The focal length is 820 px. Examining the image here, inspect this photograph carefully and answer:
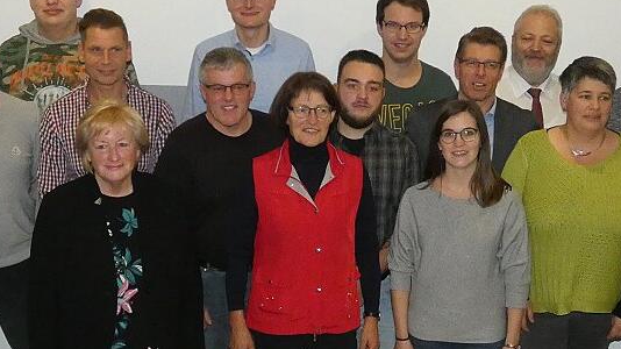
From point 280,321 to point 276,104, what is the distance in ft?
2.51

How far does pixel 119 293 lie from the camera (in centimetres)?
252

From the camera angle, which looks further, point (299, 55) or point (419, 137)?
point (299, 55)

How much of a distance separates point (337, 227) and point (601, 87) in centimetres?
109

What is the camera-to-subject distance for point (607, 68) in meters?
3.04

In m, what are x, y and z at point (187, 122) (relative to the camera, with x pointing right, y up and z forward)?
(-0.47, 0.20, 3.15)

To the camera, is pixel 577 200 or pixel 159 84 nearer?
pixel 577 200

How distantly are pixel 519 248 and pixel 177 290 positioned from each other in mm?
1199

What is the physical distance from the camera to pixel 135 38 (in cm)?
431

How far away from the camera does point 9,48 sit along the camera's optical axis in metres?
3.70

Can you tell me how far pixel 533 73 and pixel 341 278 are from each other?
1.62 metres

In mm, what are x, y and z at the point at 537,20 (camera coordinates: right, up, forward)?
(1078, 731, 3907)

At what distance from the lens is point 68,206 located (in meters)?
2.53

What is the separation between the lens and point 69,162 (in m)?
3.08

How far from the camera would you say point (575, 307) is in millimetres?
3031

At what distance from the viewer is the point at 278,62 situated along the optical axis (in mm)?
3863

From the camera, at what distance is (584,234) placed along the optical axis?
2973 millimetres

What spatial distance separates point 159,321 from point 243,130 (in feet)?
2.82

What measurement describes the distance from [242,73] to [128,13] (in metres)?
1.47

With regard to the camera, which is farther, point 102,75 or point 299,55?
point 299,55

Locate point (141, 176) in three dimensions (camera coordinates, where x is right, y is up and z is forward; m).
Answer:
(-0.56, -0.01, 2.69)
